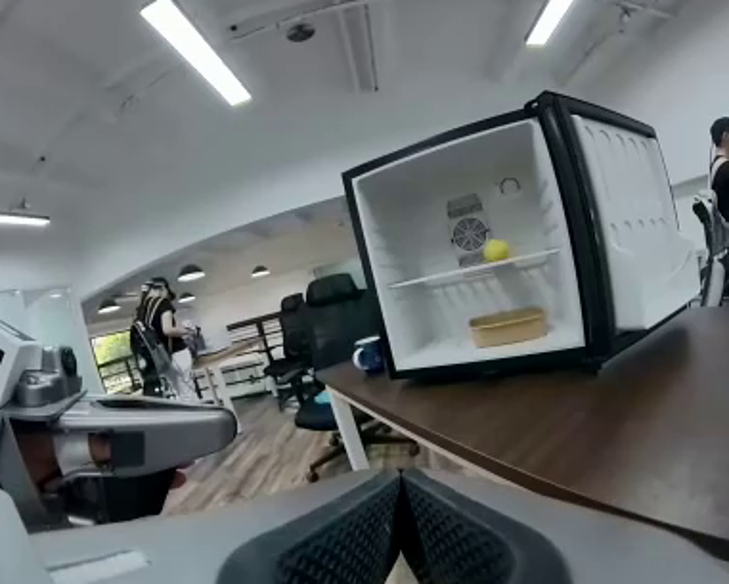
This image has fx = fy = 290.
- Between the container at (506, 328) and the surface at (406, 110), what's the distance?
(A) 354.6 centimeters
(B) 198.9 centimeters
- A
- Need depth of the surface at (578, 447) from the camera.
(A) 25.6 centimeters
(B) 15.9 centimeters
- A
- Am I right that the container at (506, 328) is closer to the camera than the surface at (406, 110), or not?
(A) Yes
(B) No
- A
- distance from camera to the surface at (410, 58)?
(A) 139.7 centimeters
(B) 281.7 centimeters
- B
